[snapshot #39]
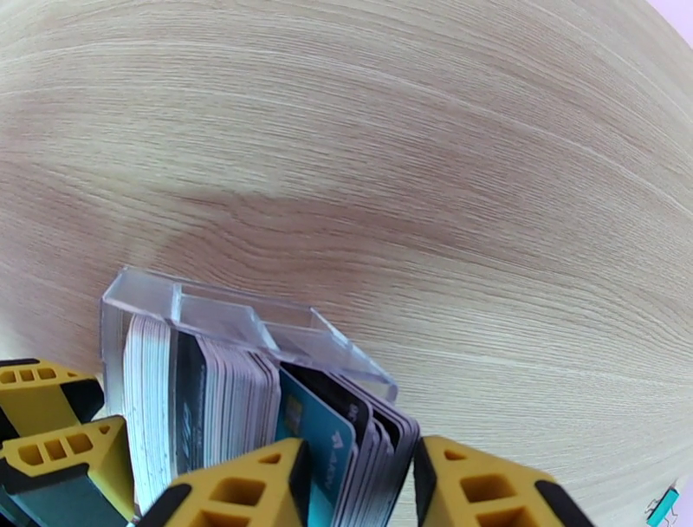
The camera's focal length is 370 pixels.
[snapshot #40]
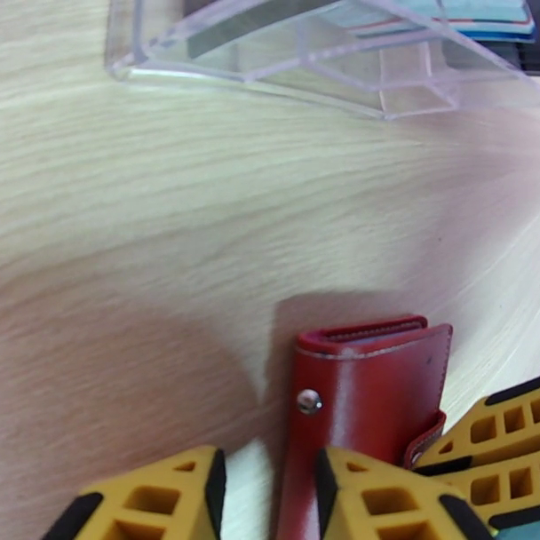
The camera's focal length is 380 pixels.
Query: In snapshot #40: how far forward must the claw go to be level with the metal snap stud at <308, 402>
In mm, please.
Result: 12
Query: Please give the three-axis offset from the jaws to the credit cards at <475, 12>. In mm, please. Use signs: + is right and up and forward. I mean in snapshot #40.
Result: (47, 112, 21)
